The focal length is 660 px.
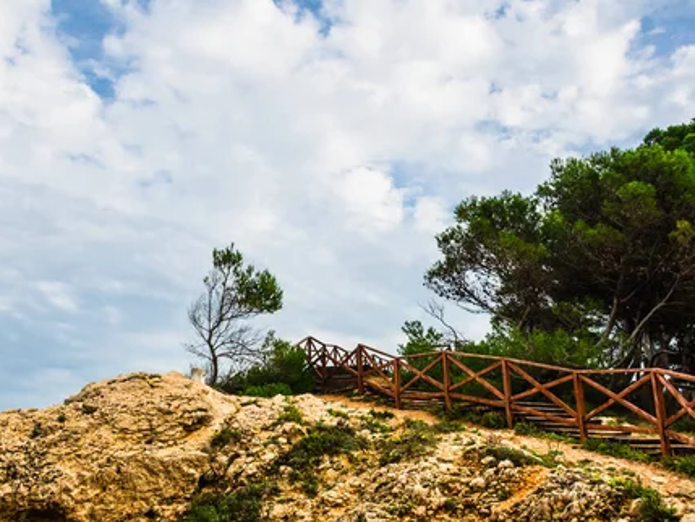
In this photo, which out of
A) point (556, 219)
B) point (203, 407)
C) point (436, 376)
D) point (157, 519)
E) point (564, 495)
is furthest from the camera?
point (556, 219)

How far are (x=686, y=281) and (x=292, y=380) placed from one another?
11325 mm

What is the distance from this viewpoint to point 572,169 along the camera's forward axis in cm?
2146

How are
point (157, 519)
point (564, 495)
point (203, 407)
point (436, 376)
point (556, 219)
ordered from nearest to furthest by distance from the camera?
point (564, 495), point (157, 519), point (203, 407), point (436, 376), point (556, 219)

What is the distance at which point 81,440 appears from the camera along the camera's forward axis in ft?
37.4

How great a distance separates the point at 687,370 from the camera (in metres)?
21.5

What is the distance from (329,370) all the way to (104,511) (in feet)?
32.0

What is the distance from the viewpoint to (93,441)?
1136 cm

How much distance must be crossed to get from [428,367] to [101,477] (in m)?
7.14

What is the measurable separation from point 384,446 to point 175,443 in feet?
12.1

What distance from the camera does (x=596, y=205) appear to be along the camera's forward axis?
21144 millimetres

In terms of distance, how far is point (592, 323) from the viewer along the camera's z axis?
20.1 metres

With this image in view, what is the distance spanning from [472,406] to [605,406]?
123 inches

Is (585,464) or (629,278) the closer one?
(585,464)

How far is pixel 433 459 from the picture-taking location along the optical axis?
1018 cm

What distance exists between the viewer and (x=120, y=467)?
1089cm

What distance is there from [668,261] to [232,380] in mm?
13125

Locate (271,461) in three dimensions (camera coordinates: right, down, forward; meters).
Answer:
(-1.29, 3.37, 11.20)

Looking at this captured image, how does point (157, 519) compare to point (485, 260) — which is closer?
point (157, 519)

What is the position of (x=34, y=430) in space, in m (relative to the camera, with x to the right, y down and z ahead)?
(-5.54, 3.00, 11.53)

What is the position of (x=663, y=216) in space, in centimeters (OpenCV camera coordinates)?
(870, -124, 1876)

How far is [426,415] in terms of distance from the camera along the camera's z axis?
13.9 meters

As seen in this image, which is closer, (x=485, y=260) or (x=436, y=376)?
(x=436, y=376)
